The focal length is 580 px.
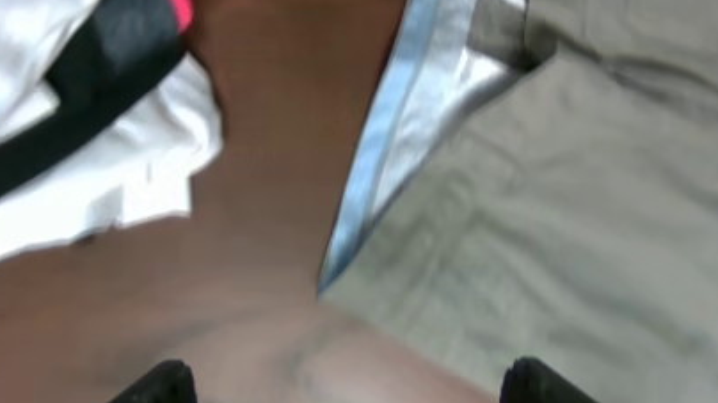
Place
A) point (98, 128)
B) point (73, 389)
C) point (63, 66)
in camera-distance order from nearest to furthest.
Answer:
1. point (63, 66)
2. point (98, 128)
3. point (73, 389)

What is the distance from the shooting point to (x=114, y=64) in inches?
10.30

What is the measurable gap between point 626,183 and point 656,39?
0.094m

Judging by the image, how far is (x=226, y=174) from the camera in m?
0.345

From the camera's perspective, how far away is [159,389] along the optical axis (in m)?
0.079

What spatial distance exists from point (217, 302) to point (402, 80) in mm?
175

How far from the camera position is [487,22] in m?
0.357

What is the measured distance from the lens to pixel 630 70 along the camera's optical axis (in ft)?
1.203

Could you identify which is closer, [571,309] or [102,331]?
[102,331]

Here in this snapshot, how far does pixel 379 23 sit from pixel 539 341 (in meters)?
0.222

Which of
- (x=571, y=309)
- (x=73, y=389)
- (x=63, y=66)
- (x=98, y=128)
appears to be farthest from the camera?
(x=571, y=309)

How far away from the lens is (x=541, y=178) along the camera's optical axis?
364 mm

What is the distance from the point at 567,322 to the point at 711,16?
0.717 ft

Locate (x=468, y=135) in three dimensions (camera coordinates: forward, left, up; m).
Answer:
(0.358, -0.068, 0.041)

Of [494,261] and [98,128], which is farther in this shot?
[494,261]

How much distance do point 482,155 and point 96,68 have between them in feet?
0.730

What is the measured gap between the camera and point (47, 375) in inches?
13.33

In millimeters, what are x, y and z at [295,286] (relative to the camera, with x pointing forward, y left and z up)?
(351, 38, -51)

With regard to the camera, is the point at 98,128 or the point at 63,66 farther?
the point at 98,128

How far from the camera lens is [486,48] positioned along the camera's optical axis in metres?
0.357

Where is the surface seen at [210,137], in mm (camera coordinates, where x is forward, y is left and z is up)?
(316, 82, 35)

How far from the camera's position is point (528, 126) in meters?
0.362

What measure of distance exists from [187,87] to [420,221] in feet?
0.517
